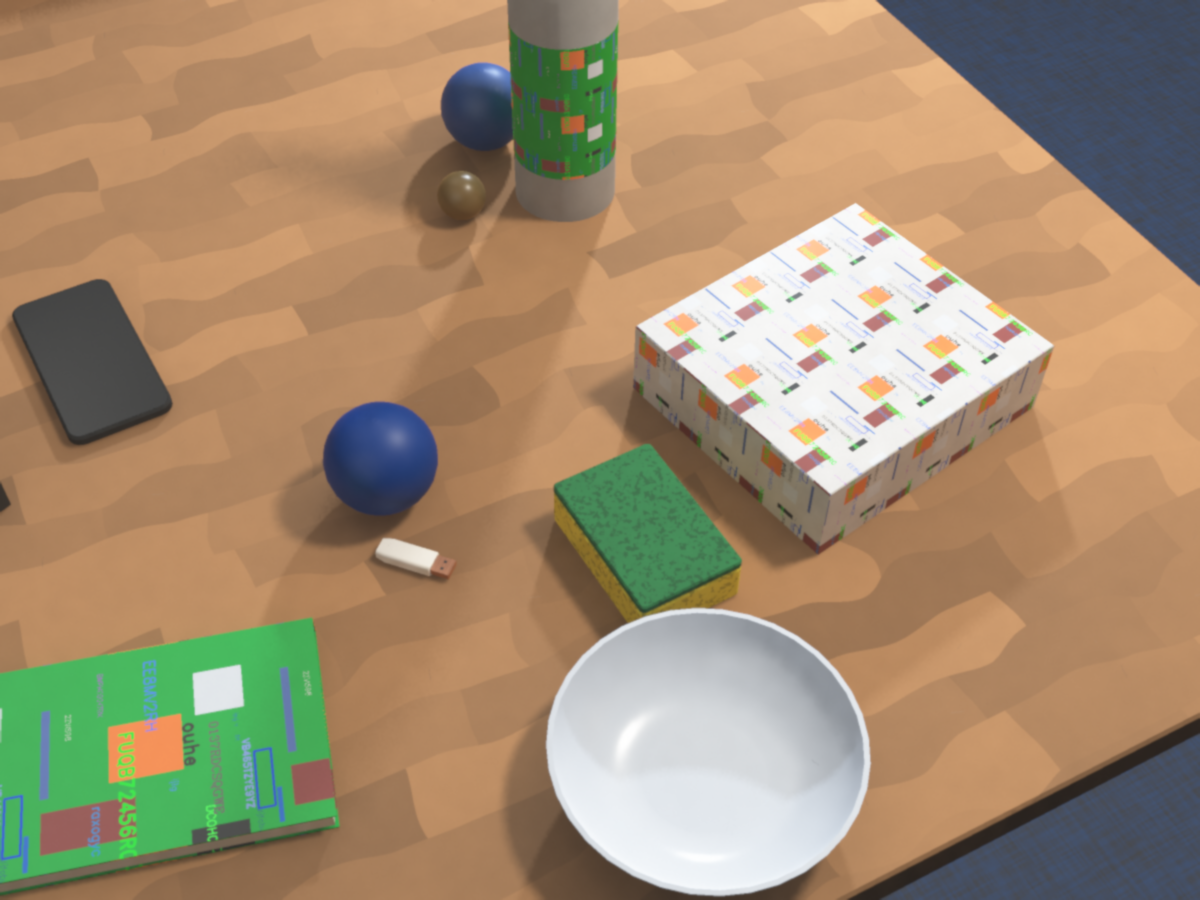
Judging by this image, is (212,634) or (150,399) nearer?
(212,634)

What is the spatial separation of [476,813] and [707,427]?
288mm

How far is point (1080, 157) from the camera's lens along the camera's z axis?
8.280 feet

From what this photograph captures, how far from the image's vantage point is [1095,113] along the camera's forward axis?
260.6 cm

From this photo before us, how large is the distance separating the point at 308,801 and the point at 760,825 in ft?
0.782

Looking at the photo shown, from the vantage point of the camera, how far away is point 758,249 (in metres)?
1.084

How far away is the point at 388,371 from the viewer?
0.999m

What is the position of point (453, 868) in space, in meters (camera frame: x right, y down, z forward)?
(-0.076, 0.217, 0.766)

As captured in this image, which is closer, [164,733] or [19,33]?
[164,733]

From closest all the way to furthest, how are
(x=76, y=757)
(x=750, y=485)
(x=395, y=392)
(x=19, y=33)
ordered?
(x=76, y=757) < (x=750, y=485) < (x=395, y=392) < (x=19, y=33)

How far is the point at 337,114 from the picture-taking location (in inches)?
46.71

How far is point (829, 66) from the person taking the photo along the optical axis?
123.5 centimetres

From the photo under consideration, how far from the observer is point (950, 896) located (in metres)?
1.652

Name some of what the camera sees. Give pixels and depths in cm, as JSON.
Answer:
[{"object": "ball", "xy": [461, 195], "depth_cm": 107.6}, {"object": "sponge", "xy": [645, 536], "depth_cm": 86.6}]

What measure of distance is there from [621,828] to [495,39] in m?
0.740

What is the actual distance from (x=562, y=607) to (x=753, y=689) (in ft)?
0.411

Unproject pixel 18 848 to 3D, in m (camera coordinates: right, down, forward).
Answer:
(-0.299, 0.205, 0.757)

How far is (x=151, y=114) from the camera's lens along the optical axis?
1.184 m
